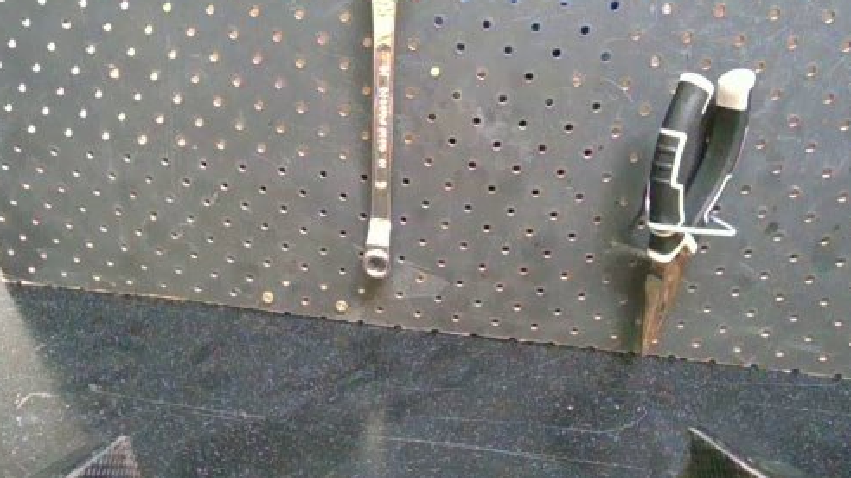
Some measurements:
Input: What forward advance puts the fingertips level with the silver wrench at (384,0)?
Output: 25.0 cm
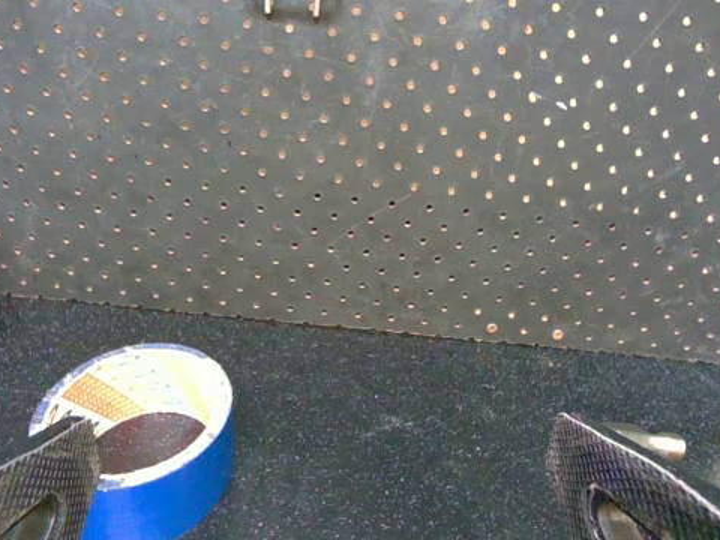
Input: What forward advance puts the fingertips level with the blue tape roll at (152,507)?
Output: 6.3 cm
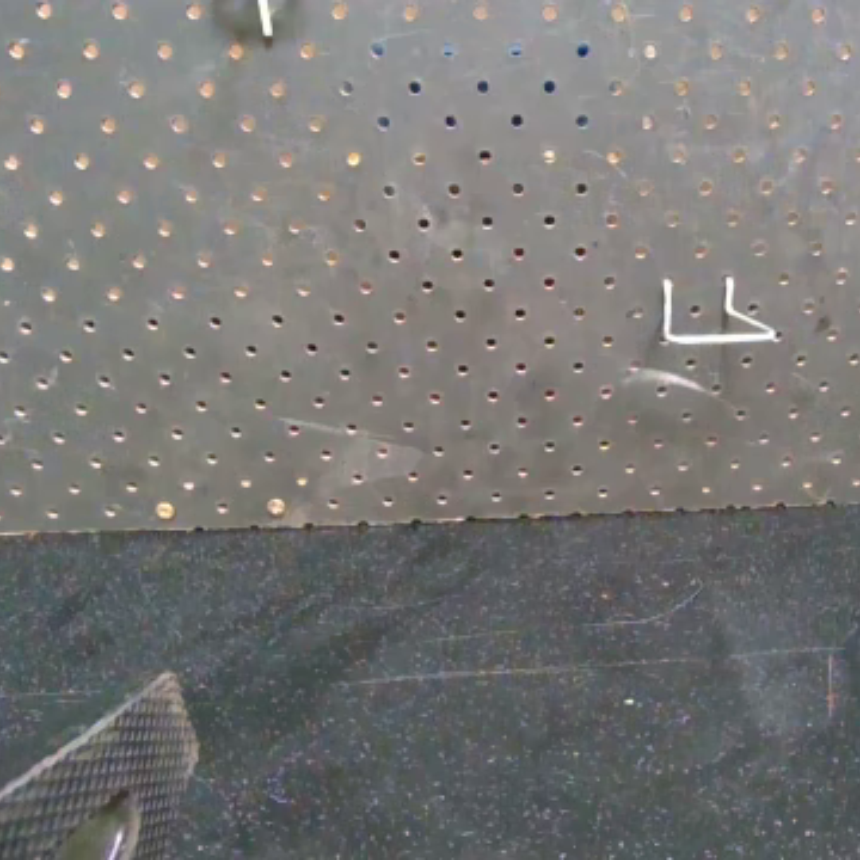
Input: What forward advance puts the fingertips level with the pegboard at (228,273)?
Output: 23.5 cm
